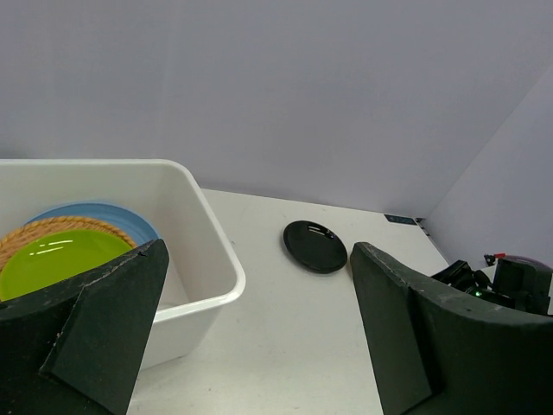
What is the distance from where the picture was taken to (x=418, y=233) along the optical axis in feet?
3.135

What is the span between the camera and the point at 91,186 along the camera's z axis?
1.612 feet

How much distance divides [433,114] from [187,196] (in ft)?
2.024

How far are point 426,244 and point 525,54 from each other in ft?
1.610

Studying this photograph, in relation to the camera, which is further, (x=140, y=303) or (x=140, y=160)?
(x=140, y=160)

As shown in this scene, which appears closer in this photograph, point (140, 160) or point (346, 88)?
point (140, 160)

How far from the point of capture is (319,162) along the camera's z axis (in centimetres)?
81.7

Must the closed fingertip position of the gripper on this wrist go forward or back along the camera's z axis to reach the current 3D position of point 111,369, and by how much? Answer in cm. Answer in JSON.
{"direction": "back", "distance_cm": 4.9}

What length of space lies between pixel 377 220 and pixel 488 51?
0.459 metres

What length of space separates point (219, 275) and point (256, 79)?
0.401 meters

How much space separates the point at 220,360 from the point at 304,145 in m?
0.488

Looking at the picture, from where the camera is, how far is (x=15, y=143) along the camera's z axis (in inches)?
24.93

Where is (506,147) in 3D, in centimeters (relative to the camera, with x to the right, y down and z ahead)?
(59.2, -15.9, 83.9)

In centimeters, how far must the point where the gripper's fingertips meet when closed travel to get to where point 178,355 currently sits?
37.4

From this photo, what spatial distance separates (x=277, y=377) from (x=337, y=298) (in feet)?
0.702

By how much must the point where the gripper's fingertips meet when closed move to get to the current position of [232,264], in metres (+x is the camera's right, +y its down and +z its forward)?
(-0.039, 0.047, 0.260)

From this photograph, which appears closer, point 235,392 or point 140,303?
point 140,303

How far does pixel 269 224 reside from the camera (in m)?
0.767

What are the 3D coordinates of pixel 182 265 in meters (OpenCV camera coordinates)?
(-0.139, 0.087, 0.539)

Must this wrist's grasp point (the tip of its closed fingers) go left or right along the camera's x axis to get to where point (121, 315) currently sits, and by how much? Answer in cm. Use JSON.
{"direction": "left", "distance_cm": 4.2}

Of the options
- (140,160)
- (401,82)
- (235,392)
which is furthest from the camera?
(401,82)

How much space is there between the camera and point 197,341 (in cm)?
44.3

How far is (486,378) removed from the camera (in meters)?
0.059

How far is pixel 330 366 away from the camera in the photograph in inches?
21.32

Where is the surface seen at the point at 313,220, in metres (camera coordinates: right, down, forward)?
(0.106, 0.025, 0.836)

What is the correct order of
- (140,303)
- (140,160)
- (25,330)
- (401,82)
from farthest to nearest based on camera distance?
(401,82) > (140,160) > (140,303) > (25,330)

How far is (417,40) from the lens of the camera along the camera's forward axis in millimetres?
666
